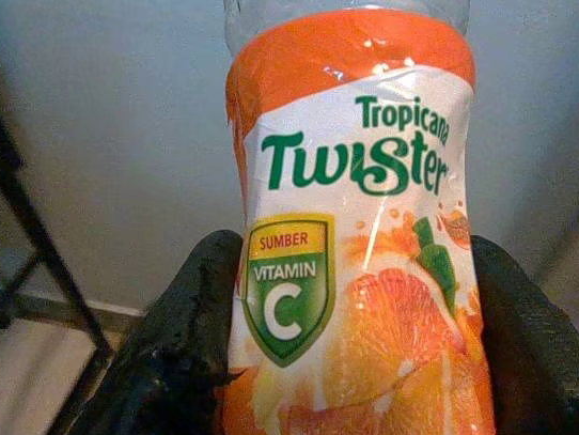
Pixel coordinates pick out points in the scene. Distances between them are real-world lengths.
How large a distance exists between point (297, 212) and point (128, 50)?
481 millimetres

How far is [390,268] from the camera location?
6.5 cm

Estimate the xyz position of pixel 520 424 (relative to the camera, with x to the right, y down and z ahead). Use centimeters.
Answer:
(3.4, 3.1, 6.3)

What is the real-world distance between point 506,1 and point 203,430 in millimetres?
426

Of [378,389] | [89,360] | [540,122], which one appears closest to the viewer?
[378,389]

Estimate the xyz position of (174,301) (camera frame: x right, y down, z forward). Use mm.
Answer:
(-19, 14, 71)

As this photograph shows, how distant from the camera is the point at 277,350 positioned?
0.216 ft

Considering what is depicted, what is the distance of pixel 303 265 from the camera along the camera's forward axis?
6.7cm

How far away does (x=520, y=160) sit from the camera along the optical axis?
46.9 centimetres

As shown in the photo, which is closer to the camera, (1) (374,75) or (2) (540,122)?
(1) (374,75)

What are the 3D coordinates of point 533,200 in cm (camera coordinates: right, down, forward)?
(28.9, -2.0, 49.9)

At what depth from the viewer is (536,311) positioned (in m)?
0.067

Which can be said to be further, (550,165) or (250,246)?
(550,165)

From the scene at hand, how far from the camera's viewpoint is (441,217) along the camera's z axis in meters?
0.072

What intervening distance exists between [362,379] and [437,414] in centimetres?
1.1

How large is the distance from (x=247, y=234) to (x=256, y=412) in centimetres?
2.8

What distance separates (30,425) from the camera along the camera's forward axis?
0.771 meters

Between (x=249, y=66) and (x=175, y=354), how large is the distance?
0.051 metres

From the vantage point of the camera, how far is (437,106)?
0.245 feet

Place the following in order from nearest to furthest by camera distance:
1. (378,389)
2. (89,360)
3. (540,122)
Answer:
(378,389), (540,122), (89,360)

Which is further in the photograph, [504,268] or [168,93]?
[168,93]

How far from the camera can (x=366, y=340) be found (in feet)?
0.203
